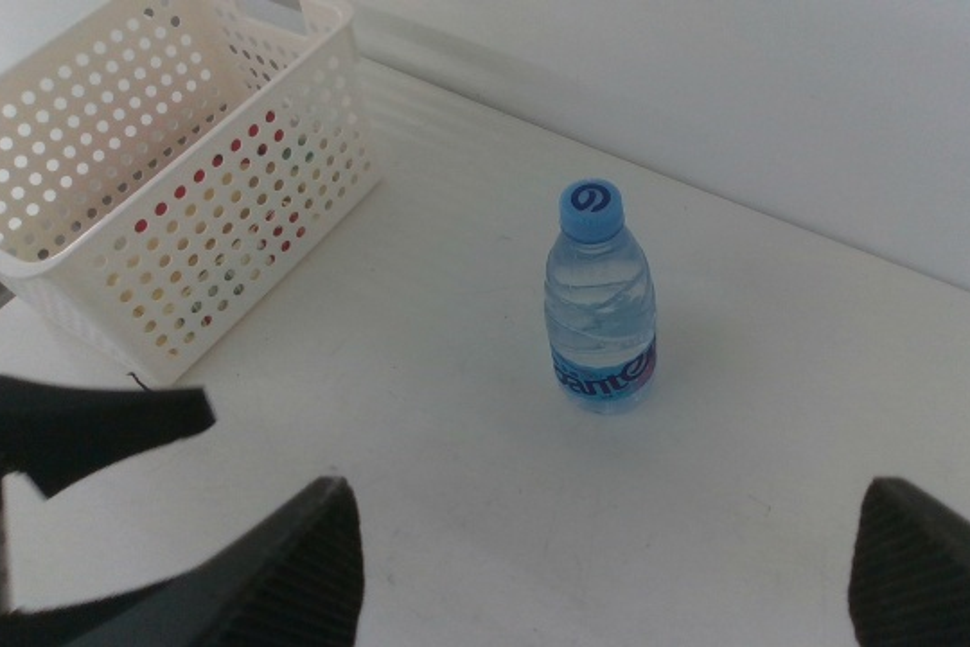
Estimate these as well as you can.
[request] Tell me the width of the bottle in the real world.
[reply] 6.0 centimeters
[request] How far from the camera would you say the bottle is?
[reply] 42.2 centimeters
